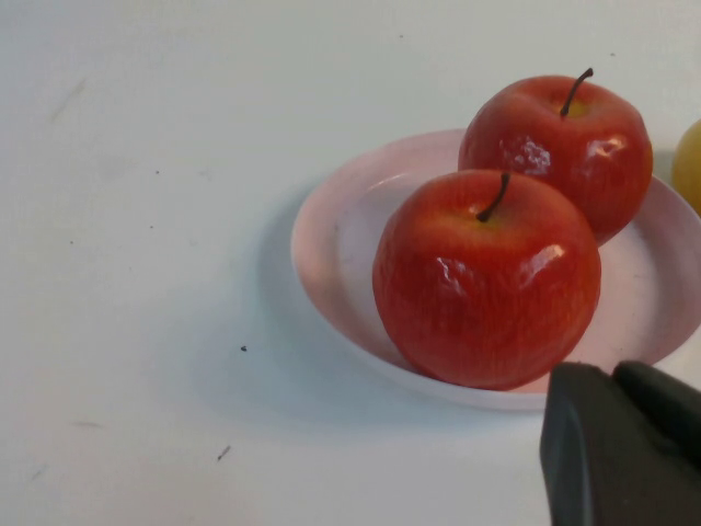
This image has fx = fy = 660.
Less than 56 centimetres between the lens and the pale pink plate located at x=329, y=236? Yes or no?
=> Yes.
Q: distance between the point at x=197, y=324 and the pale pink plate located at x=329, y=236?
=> The distance is about 7.9 centimetres.
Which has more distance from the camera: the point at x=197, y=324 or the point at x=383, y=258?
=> The point at x=197, y=324, I'd say.
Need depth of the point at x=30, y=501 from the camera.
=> I'd say 23.6 centimetres.
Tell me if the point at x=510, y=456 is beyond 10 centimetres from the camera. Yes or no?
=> Yes.
